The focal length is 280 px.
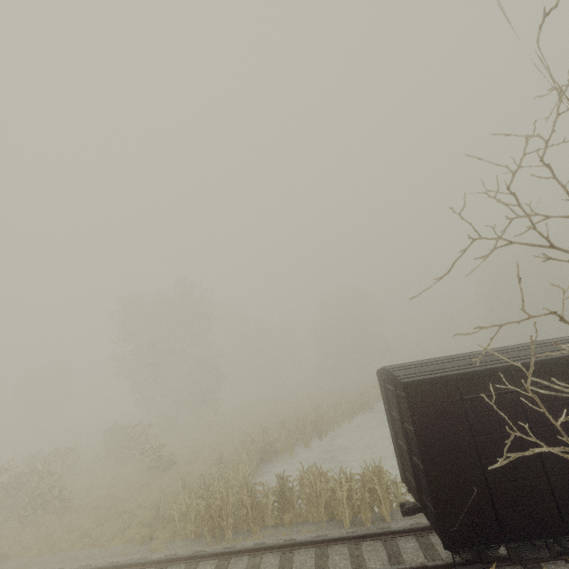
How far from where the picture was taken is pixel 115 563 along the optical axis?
977 cm

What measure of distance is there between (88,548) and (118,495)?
203 inches

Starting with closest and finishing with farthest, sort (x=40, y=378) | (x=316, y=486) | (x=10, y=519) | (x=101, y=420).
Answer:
(x=316, y=486) < (x=10, y=519) < (x=40, y=378) < (x=101, y=420)

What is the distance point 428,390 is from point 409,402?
575 mm

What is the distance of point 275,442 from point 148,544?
35.7 feet

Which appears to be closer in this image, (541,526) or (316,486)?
(541,526)

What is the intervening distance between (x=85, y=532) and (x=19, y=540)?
3.64 m

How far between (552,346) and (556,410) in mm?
1909

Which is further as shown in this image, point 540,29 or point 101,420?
point 101,420

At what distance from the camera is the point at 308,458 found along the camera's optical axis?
1859 cm

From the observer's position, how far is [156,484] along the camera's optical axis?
17219 mm

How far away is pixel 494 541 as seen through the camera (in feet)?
20.9

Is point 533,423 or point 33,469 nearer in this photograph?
point 533,423

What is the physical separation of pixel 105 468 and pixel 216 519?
16.1m

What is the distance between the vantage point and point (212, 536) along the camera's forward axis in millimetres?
10734

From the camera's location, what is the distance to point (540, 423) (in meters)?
6.76

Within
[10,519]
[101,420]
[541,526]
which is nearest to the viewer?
[541,526]

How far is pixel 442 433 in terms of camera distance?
6.95m

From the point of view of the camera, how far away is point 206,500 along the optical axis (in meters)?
10.9
